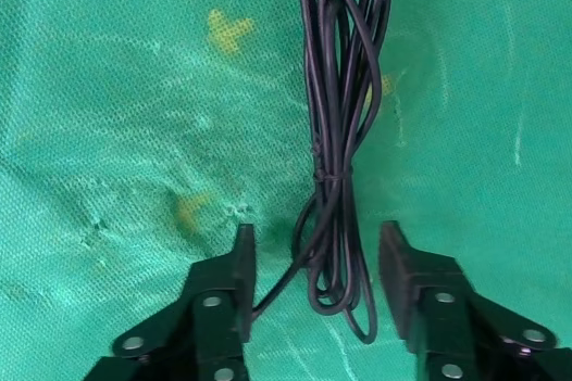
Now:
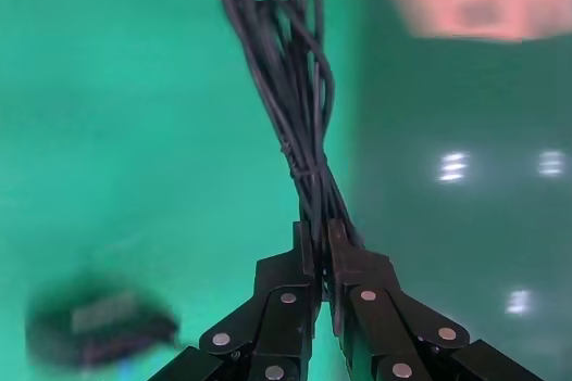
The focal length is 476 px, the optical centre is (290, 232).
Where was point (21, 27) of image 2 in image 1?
[555, 184]
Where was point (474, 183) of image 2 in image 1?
out of view
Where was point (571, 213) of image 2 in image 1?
out of view
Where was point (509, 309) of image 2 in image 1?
out of view
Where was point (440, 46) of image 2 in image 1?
out of view
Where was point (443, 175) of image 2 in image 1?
out of view
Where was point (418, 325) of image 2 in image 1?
on the gripper
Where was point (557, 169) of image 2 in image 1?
out of view
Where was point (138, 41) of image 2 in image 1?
out of view
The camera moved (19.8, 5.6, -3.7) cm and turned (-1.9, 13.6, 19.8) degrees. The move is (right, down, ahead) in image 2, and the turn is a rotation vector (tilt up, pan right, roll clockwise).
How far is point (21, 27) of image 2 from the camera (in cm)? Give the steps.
Same point in image 1: (555, 184)
Lens distortion: small
Without the rotation = (555, 184) rotated by (1.9, -13.6, -19.8) degrees = (394, 112)
Parallax in x = 394 − 21 = 373 px
Pixels from centre = 394 − 290 = 104 px
Depth = (focal length × move right − pixels from centre × move ahead) ÷ parallax = (476 × 19.8 − 104 × (-3.7)) ÷ 373 = (9424.8 − (-384.8)) ÷ 373 = 9809.6 ÷ 373 = 26.3 cm
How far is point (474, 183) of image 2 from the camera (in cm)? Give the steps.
Same point in image 1: out of view, so can't triangulate
Depth ≈ 50.1 cm
